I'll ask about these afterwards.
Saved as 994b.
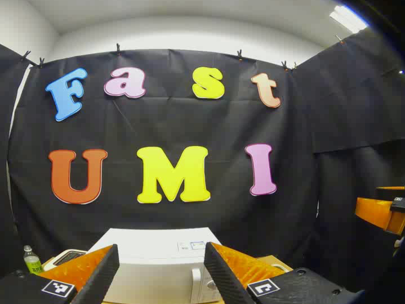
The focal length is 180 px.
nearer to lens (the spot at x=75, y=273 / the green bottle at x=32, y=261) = the spot at x=75, y=273
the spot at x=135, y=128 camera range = 78.0 cm
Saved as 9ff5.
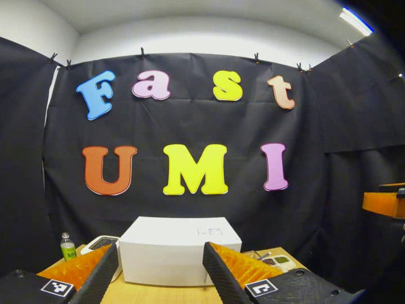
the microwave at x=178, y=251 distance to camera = 45.1 cm
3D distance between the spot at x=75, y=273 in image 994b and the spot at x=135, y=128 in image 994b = 78.2 cm
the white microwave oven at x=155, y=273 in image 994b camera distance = 32.6 cm
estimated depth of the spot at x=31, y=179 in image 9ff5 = 60.4 cm
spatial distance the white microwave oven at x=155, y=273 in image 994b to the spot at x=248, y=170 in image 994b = 66.4 cm
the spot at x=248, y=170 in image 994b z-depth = 85.7 cm
